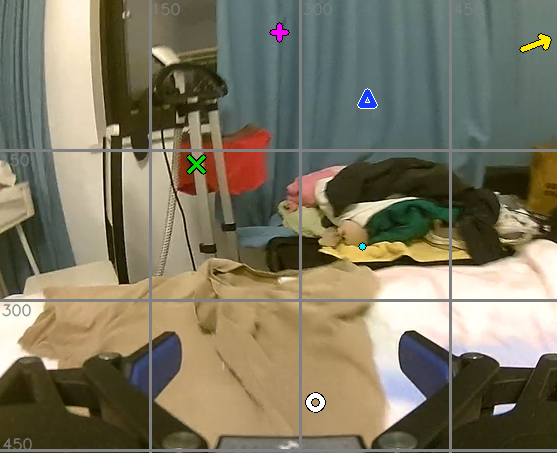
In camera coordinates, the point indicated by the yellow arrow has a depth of 121 centimeters.
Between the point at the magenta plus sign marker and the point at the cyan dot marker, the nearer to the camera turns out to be the point at the cyan dot marker.
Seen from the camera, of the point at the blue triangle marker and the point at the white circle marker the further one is the point at the blue triangle marker.
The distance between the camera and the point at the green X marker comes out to 101 centimeters.
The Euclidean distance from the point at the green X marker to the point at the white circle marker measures 81 centimeters.
